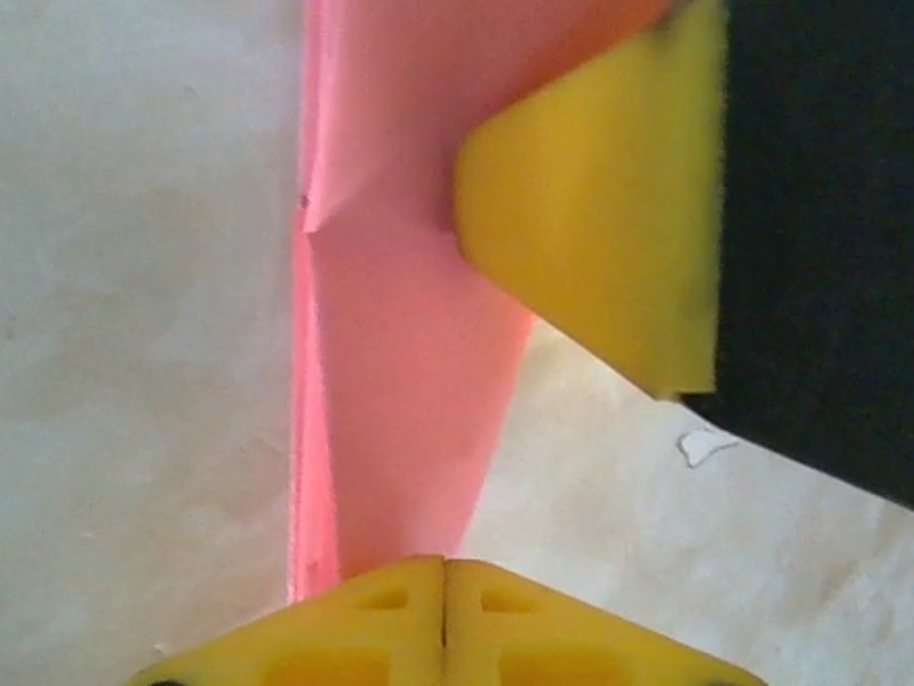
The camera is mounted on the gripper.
Tell the distance of the fingers tips to the paper @ (453,5). I need it in cm.
Answer:
Approximately 7.0 cm.
